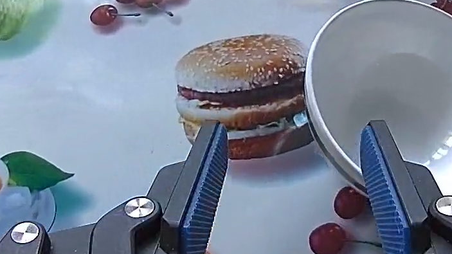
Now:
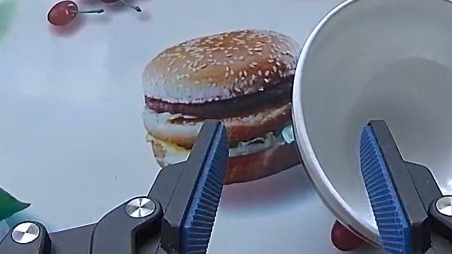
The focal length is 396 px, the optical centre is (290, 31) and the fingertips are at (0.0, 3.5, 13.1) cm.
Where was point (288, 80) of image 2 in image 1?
[299, 75]
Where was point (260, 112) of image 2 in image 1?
[275, 101]
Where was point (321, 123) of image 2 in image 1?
[329, 108]
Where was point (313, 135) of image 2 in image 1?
[323, 116]
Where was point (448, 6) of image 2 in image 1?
[440, 17]
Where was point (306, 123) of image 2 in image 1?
[318, 106]
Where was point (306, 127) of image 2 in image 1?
[318, 109]
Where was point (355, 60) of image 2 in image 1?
[355, 54]
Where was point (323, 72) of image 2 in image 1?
[330, 68]
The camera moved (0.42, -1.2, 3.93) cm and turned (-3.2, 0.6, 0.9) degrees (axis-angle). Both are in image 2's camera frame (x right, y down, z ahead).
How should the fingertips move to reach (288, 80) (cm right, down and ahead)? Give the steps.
In image 1: (299, 75)
Lens distortion: small
Without the rotation = (299, 75) rotated by (3.2, -0.6, -0.9) degrees = (295, 53)
Shift in y = 53 - 80 = -27 px
Pixels from centre = 53 - 31 = 22 px
Depth = (focal length × move down - pixels from centre × move ahead) / shift = (396 × (-1.2) - 22 × 3.93) / (-27) = (-475.2 - 86.46) / (-27) = -561.66 / (-27) = 20.8 cm
Right of the camera = (x - centre x) × depth / focal length = (288 - 290) × 20.8 / 396 = -0.1 cm
Down from the camera = (y - centre y) × depth / focal length = (80 - 31) × 20.8 / 396 = 2.6 cm
From the fingertips = (right, down, depth) - fingertips = (-0.1, 2.6, 20.8) - (0.0, 3.5, 13.1) = (-0.1, -0.9, 7.7) cm
Is that point where the fingertips would close? no
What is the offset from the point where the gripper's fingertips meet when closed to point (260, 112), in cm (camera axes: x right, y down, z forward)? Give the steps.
In image 1: (275, 101)
Lens distortion: small
Without the rotation = (275, 101) rotated by (3.2, -0.6, -0.9) degrees = (272, 79)
Shift in y = 79 - 112 = -33 px
Pixels from centre = 79 - 31 = 48 px
Depth = (focal length × move down - pixels from centre × move ahead) / shift = (396 × (-1.2) - 48 × 3.93) / (-33) = (-475.2 - 188.64) / (-33) = -663.84 / (-33) = 20.1 cm
Right of the camera = (x - centre x) × depth / focal length = (260 - 290) × 20.1 / 396 = -1.5 cm
Down from the camera = (y - centre y) × depth / focal length = (112 - 31) × 20.1 / 396 = 4.1 cm
From the fingertips = (right, down, depth) - fingertips = (-1.5, 4.1, 20.1) - (0.0, 3.5, 13.1) = (-1.5, 0.6, 7.0) cm
Is that point where the fingertips would close? no
